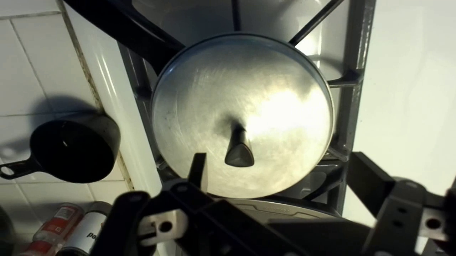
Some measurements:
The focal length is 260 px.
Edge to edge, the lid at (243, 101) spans 15.0 cm.
